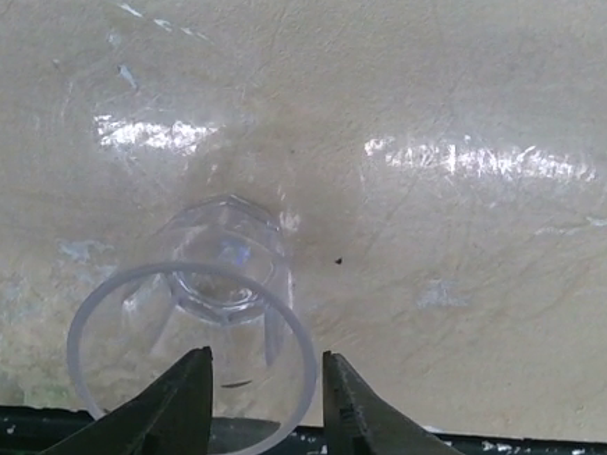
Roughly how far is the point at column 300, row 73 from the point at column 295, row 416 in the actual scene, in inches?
It's about 5.3in.
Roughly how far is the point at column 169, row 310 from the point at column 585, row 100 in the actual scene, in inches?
It's about 6.4in.
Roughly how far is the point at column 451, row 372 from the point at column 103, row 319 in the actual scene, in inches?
It's about 5.6in.
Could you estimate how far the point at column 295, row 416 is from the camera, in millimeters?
Depth: 218mm.
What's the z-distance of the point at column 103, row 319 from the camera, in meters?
I'd say 0.211m.
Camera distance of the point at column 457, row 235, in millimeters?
Estimated at 197mm.
